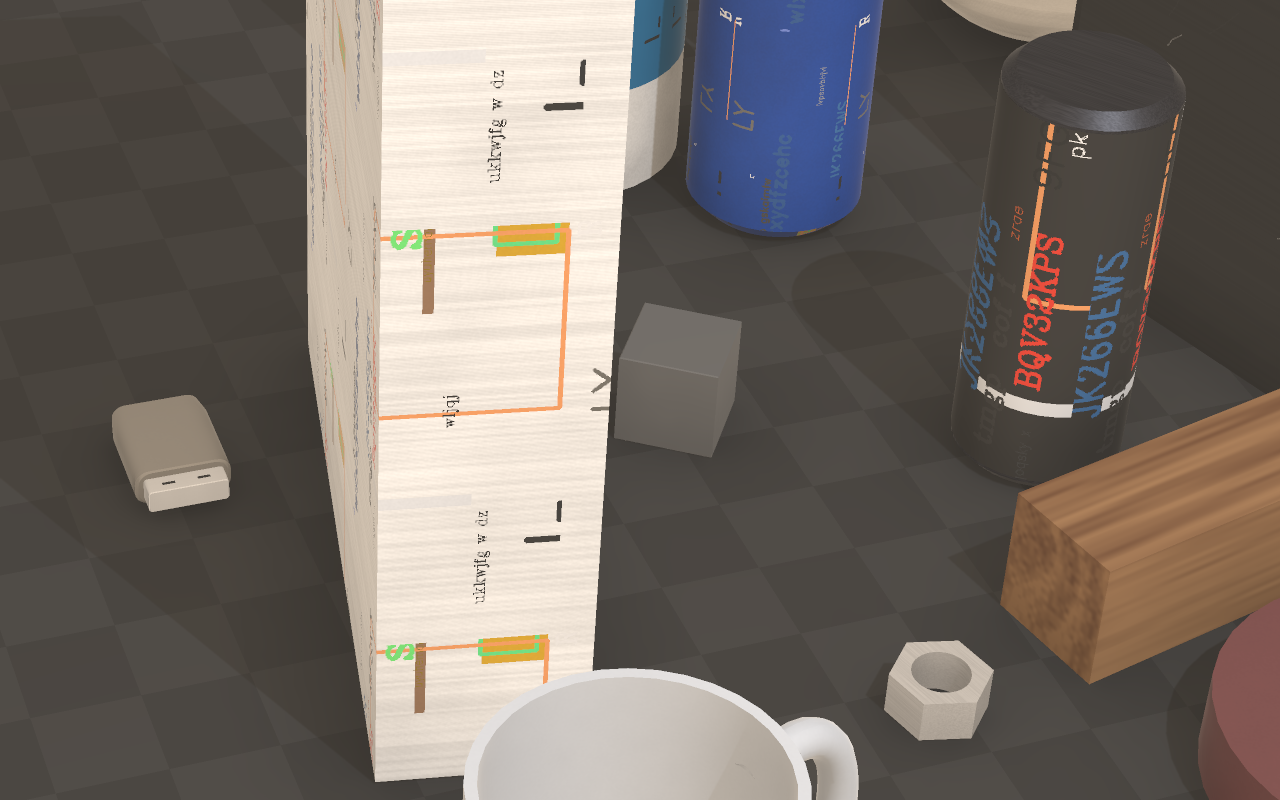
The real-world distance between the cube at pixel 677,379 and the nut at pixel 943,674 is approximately 130 mm.
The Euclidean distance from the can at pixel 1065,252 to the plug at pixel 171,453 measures 268 mm.
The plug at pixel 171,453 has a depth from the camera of 947 mm.
